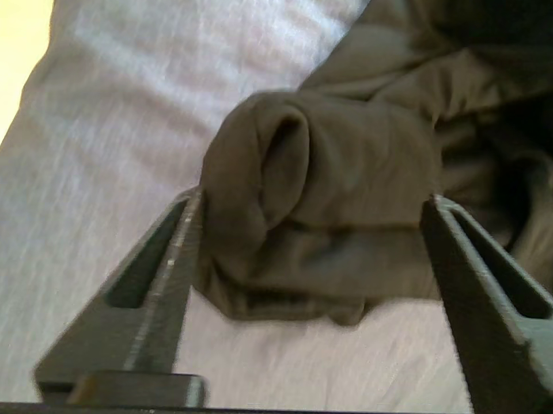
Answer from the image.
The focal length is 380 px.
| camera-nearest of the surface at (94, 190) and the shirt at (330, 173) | the shirt at (330, 173) |
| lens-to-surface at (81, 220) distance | 165 mm |
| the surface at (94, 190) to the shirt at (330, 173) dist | 107 mm |
